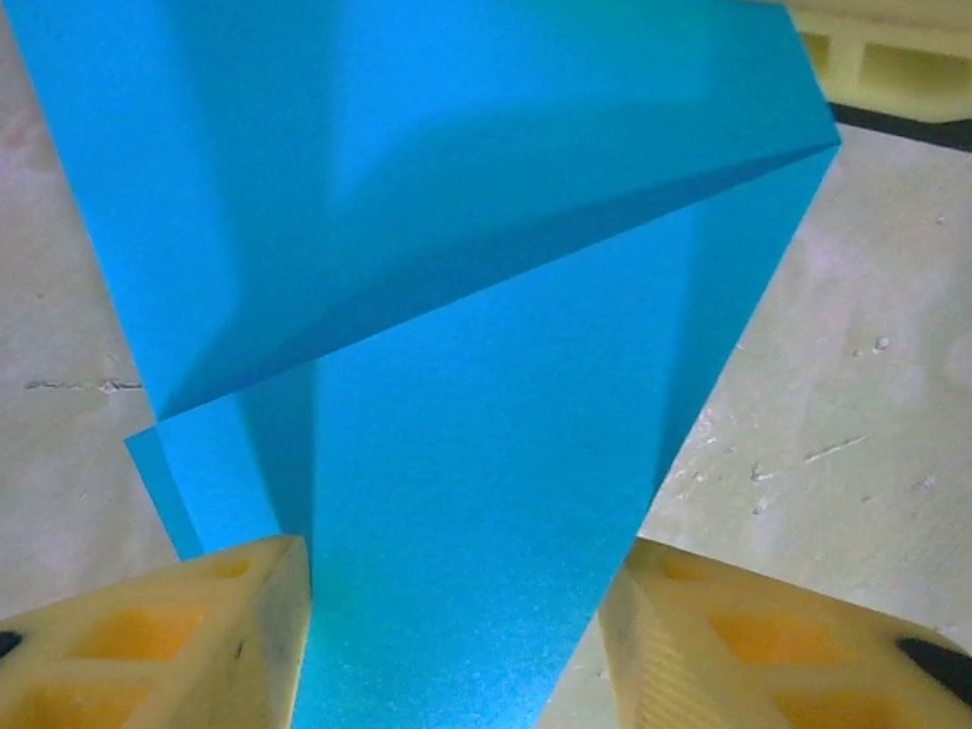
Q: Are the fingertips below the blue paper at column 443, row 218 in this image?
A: yes
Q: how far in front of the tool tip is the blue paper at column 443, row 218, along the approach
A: 0.011 m
